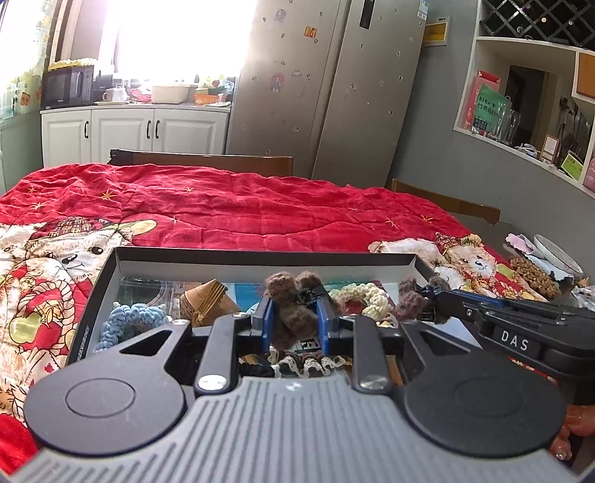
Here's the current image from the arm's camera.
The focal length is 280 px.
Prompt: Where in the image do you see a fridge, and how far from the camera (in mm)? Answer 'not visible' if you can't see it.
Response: (327, 85), 1197 millimeters

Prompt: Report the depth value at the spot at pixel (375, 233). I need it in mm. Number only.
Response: 423

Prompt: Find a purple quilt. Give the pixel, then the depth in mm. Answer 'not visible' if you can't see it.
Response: not visible

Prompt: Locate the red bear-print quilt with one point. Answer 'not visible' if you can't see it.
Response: (223, 208)

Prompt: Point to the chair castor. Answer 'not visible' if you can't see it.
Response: not visible

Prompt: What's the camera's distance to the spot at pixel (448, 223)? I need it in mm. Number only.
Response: 523

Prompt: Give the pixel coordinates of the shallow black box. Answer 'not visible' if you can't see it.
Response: (260, 256)

